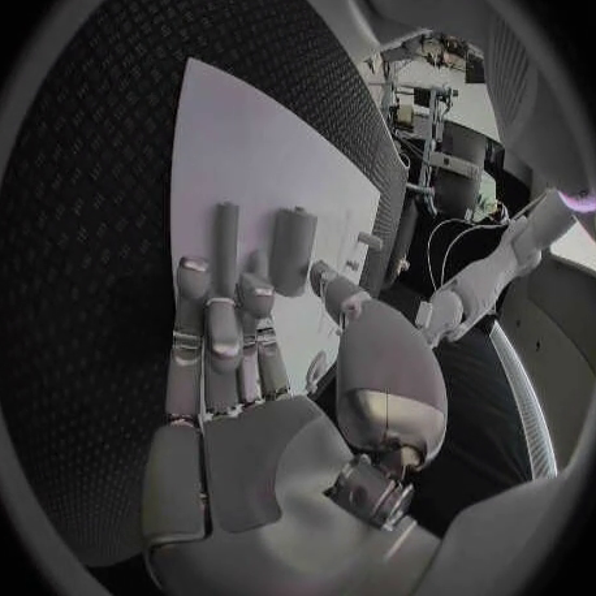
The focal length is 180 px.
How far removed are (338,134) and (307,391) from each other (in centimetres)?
36.5

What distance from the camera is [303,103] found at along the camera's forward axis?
11.7cm

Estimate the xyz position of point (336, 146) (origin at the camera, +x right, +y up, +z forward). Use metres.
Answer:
(0.046, 0.142, 0.172)

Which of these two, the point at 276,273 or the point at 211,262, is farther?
the point at 276,273

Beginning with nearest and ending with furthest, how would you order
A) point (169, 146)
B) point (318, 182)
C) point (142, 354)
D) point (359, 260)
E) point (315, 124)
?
point (169, 146), point (142, 354), point (315, 124), point (318, 182), point (359, 260)

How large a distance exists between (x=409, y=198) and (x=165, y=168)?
1.53 meters

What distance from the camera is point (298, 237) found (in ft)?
0.44

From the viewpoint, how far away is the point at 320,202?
7.13 inches

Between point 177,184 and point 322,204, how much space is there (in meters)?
0.15

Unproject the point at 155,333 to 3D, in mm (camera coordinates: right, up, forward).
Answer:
(-96, -20, 93)

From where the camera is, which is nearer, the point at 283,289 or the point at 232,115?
the point at 232,115

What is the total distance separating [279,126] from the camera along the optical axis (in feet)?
0.36

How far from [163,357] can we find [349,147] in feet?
0.90

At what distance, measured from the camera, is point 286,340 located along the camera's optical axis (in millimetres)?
225

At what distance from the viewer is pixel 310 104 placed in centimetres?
12.3

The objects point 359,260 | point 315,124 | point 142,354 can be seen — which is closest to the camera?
point 142,354

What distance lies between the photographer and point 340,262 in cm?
25.9

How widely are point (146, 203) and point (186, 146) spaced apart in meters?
0.03

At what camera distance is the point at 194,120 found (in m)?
0.07

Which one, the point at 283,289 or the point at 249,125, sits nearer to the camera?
the point at 249,125

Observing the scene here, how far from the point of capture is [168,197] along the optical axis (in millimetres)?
76

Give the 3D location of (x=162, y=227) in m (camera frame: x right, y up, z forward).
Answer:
(-0.078, 0.033, 0.079)

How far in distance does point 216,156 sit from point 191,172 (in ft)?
0.06
